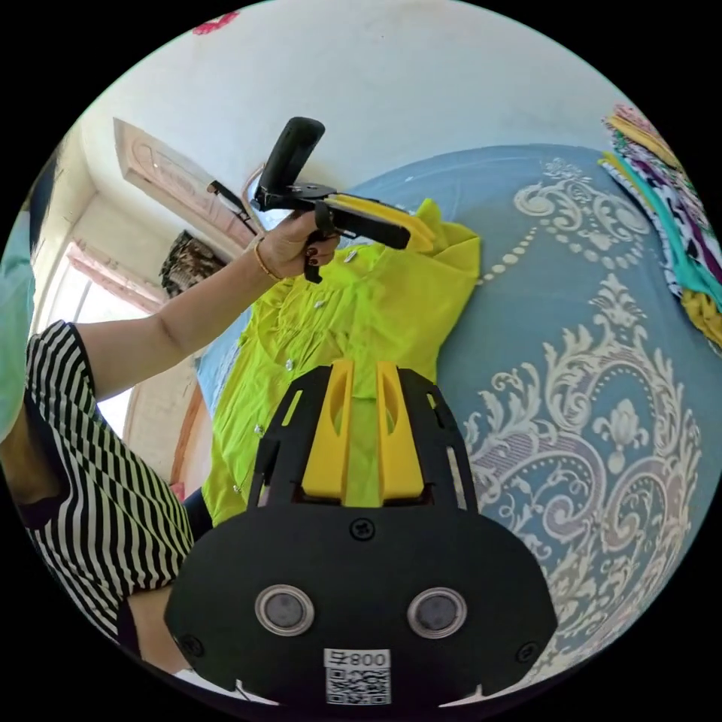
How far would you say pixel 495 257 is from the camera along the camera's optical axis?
0.20m

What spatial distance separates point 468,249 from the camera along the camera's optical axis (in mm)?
212

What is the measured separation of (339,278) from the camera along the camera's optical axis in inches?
14.29

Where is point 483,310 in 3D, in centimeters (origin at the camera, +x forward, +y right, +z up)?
(19.1, 12.5, 5.8)

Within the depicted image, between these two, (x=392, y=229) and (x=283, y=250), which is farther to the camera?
(x=283, y=250)

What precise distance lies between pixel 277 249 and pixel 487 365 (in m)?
0.25

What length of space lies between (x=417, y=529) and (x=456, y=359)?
0.17 meters

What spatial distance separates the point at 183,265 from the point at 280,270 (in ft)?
6.66

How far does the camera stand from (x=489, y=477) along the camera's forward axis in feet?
0.45

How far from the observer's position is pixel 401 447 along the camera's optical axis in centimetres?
7.2

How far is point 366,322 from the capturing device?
26.7 centimetres

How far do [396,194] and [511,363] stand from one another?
460 mm

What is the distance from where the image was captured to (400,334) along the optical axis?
0.22 metres

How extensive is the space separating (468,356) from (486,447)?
84 mm

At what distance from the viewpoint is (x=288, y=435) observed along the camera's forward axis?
74mm

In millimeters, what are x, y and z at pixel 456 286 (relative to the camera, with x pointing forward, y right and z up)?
(204, 102, 87)

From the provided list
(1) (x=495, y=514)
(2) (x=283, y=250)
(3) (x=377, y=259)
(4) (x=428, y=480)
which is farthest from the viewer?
(3) (x=377, y=259)

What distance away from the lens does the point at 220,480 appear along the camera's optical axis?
354mm

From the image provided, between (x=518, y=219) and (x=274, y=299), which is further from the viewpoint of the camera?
(x=274, y=299)

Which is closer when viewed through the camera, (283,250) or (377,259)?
(283,250)

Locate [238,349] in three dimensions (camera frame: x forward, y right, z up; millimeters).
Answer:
(574, -369, 54)

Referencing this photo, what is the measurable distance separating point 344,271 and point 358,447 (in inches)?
11.69

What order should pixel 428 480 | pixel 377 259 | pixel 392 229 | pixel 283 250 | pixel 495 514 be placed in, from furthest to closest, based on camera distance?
pixel 377 259 > pixel 283 250 > pixel 392 229 > pixel 495 514 > pixel 428 480
